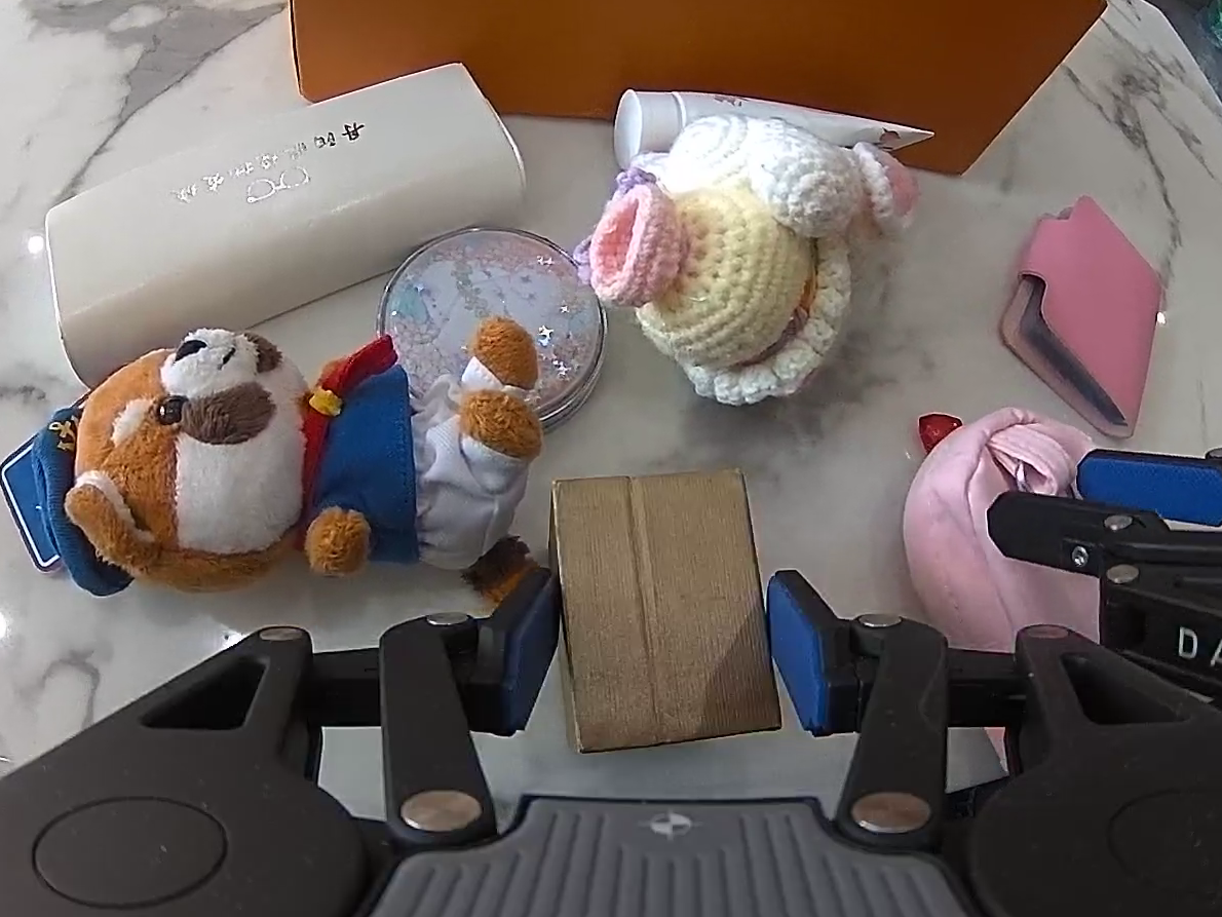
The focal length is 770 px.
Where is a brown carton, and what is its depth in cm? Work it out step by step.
Pixel: (666, 658)
Edge pixels: (649, 477), (677, 740)
Size in pixels = √((677 - 649)² + (740 - 477)²) = 264 px
Actual size ≈ 5.4 cm
Depth = focal length · actual size / size in pixels = 770 · 5.4 / 264 = 15.8 cm
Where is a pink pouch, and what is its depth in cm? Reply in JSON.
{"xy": [1083, 310], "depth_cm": 29.2}
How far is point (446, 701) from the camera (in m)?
0.081
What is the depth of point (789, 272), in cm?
20.3
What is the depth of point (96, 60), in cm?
24.2
